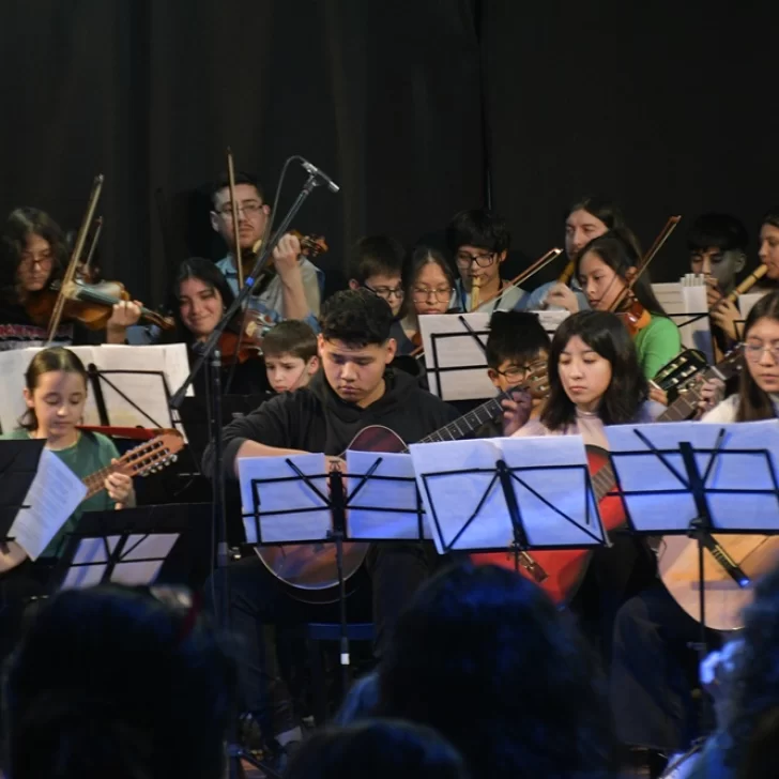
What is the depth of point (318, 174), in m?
9.79
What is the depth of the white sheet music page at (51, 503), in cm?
837.5
